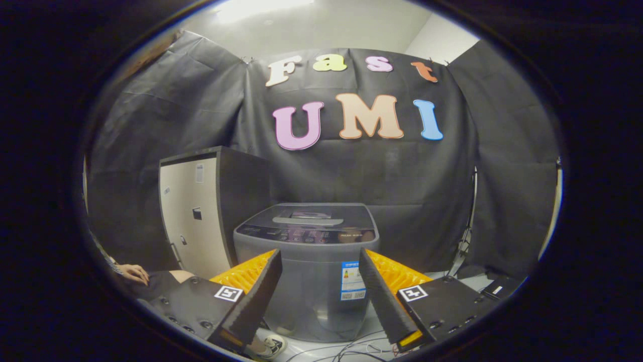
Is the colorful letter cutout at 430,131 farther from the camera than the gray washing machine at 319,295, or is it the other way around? The colorful letter cutout
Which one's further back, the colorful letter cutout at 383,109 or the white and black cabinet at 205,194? The colorful letter cutout
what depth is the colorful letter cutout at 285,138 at 83.6 cm
